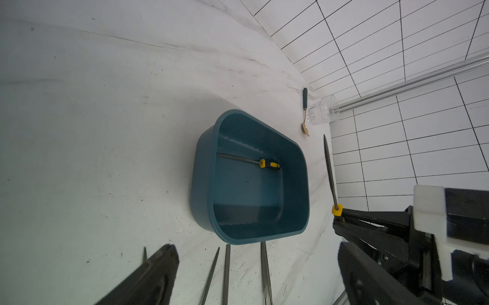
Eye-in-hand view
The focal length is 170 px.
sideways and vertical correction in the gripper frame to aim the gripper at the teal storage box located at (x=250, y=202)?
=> It's 2mm to the left and 134mm down in the gripper's frame.
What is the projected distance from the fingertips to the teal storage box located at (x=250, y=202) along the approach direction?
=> Still 184mm.
